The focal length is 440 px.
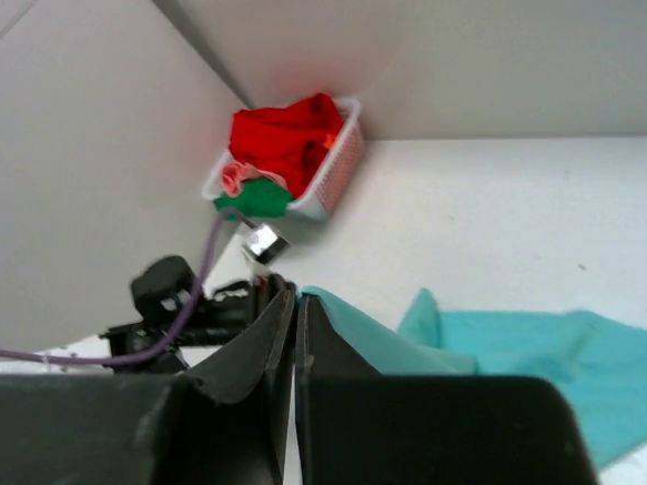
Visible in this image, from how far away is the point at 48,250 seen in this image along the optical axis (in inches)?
30.11

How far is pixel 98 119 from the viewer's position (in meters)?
0.787

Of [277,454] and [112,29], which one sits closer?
[277,454]

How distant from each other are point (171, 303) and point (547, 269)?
473 mm

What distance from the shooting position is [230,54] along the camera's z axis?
0.887m

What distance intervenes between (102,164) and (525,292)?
0.749 meters

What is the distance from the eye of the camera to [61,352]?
1.648ft

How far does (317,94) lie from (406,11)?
0.862ft

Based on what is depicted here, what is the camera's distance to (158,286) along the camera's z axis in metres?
0.465

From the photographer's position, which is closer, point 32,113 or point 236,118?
point 32,113

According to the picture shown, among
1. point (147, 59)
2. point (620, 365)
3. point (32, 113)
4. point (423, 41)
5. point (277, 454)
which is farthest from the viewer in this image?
point (147, 59)

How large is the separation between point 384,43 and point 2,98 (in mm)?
610

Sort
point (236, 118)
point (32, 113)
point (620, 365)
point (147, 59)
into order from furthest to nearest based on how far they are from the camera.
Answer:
point (236, 118) → point (147, 59) → point (32, 113) → point (620, 365)

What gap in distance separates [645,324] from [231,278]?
2.341ft

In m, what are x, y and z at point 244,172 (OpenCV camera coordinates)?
(-0.142, -0.125, 0.785)

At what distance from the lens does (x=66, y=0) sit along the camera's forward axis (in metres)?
0.722

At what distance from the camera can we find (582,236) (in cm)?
57.1

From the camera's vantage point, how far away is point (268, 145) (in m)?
0.873

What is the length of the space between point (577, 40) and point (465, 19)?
0.138 metres

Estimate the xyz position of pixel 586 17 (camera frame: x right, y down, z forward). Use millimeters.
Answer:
(301, -258, 505)

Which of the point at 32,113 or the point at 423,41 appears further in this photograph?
the point at 32,113

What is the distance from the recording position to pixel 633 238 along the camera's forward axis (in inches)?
21.09

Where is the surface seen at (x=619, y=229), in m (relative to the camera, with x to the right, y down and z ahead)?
(0.374, -0.017, 0.550)
